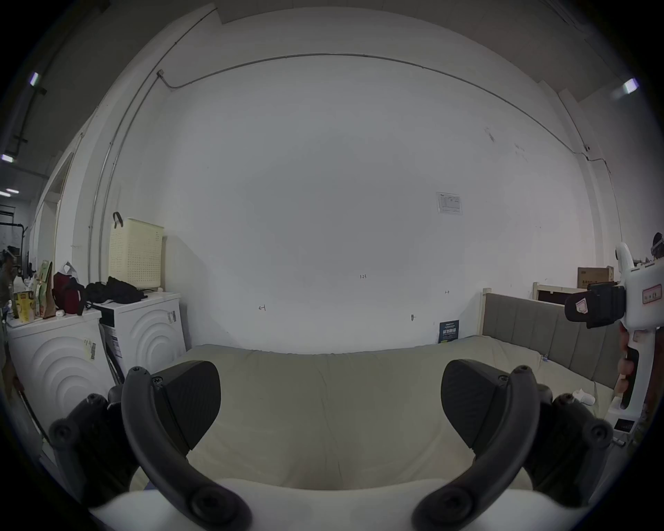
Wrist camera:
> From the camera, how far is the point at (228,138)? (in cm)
120.1 centimetres
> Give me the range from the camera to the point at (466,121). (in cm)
121.4 centimetres
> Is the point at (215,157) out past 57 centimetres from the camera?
Yes
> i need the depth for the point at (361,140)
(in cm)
121.5 centimetres
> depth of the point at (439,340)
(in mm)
1218 millimetres
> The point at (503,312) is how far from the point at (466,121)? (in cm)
167.8 centimetres
